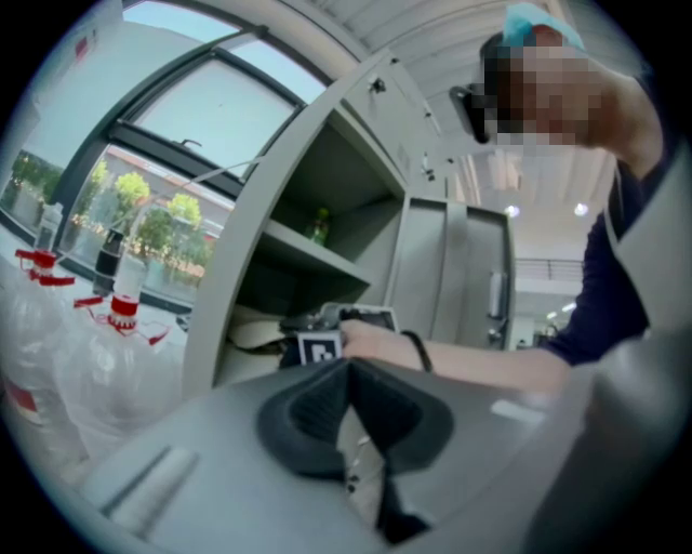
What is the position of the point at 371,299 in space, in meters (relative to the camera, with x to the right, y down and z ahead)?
(0.053, 0.047, 0.343)

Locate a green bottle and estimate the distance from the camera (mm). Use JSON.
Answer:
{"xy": [320, 226], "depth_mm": 451}

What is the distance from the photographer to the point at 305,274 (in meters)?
0.544

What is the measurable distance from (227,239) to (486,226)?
0.445m

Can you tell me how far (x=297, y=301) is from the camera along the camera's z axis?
1.796ft

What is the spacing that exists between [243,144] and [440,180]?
3.311ft

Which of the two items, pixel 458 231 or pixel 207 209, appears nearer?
pixel 458 231

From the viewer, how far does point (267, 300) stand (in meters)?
0.525

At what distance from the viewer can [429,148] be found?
50.3cm

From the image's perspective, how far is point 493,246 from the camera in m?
0.269

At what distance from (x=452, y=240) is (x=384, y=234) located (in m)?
0.153

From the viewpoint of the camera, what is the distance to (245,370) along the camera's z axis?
0.580 feet

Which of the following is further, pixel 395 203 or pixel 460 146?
pixel 460 146

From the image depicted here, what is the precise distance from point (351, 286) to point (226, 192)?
774 millimetres

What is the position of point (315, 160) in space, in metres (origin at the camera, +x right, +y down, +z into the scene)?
(-0.077, -0.284, 0.343)

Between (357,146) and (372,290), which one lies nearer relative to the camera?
(357,146)

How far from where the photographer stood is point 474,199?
381.5cm

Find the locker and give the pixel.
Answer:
(292, 255)

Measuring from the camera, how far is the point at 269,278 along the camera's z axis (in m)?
0.528
